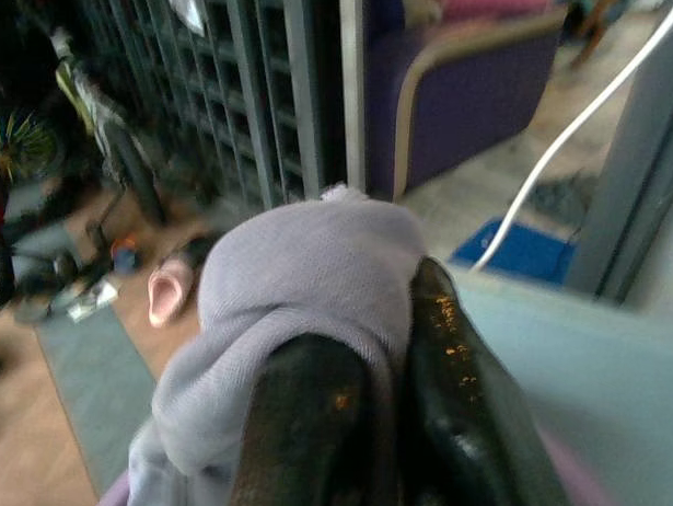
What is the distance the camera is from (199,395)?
0.254 feet

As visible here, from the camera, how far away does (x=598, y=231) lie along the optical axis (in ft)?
1.834

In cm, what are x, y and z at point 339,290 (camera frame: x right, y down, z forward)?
(0.0, 0.6, 6.8)

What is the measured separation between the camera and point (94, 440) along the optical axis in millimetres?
894

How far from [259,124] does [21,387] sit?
812 mm

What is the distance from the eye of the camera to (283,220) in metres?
0.082

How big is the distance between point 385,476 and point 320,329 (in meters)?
0.024

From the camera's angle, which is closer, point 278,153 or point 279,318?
point 279,318

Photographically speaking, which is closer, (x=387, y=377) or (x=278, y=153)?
(x=387, y=377)

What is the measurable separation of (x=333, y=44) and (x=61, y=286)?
94.9cm

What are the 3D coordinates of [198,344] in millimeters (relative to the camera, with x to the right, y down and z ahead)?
(-25, 17, 82)

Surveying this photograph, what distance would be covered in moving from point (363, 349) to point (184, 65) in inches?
55.48

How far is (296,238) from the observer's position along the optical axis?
0.076m

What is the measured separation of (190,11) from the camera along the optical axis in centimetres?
110.6

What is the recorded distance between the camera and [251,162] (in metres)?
1.278

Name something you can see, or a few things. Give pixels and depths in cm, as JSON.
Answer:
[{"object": "grey garment", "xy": [293, 279], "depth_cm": 7.0}]

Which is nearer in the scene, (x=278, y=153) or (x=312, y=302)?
(x=312, y=302)

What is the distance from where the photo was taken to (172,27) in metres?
1.232
